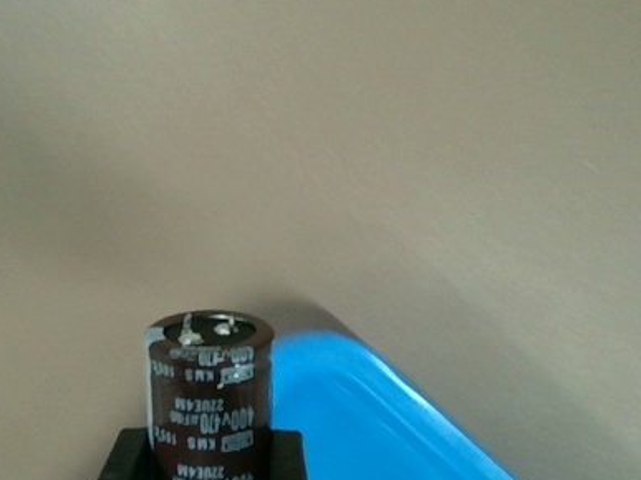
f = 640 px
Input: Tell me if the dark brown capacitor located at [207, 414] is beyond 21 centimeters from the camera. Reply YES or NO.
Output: NO.
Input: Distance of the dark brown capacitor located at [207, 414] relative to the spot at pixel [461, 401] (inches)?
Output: 7.3 inches.
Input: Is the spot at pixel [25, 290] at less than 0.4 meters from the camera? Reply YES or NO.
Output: YES.
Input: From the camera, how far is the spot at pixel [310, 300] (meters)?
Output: 0.287 meters.
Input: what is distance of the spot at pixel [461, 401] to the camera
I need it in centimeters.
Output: 30.1 centimeters.
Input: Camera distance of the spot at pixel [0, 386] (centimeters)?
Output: 27.8 centimeters.
